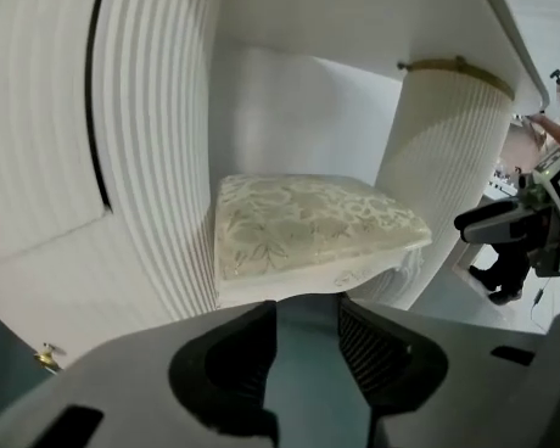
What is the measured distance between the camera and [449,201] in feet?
0.958

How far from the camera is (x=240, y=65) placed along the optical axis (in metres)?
0.414

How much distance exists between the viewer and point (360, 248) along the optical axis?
8.18 inches

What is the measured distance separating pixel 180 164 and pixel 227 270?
0.122 meters

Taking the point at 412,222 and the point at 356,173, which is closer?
the point at 412,222

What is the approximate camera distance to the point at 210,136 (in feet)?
1.674

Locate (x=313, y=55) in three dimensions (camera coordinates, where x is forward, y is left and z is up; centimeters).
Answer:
(40.7, -8.2, 49.1)

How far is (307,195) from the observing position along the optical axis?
288 millimetres

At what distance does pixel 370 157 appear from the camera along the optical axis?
0.693m

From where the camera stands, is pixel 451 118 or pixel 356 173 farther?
pixel 356 173

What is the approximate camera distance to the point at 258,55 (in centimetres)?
40.7

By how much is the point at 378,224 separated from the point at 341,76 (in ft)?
1.785

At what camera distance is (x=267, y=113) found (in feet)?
1.691

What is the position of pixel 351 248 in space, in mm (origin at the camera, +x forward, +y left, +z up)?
(204, -83, -30)

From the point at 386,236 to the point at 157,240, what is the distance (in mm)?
268

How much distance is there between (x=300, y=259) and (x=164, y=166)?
160mm

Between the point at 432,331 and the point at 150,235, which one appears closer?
the point at 432,331

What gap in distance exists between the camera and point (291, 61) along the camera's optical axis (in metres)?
0.431

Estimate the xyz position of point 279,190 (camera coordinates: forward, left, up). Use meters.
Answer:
(0.295, 0.002, 0.054)

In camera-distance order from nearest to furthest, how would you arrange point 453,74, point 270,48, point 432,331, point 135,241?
point 432,331
point 135,241
point 453,74
point 270,48

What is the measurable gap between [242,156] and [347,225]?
1.519ft

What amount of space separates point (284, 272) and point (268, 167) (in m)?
0.503

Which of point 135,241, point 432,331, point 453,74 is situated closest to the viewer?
point 432,331
